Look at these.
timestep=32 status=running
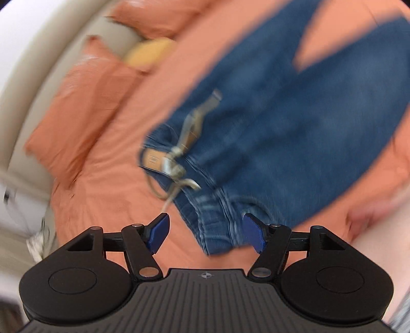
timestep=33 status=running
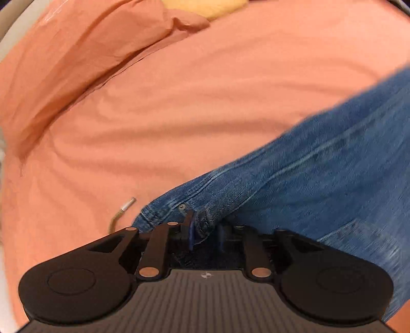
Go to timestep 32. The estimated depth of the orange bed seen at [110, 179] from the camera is 0.537 meters.
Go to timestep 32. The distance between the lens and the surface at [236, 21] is 0.501 meters.
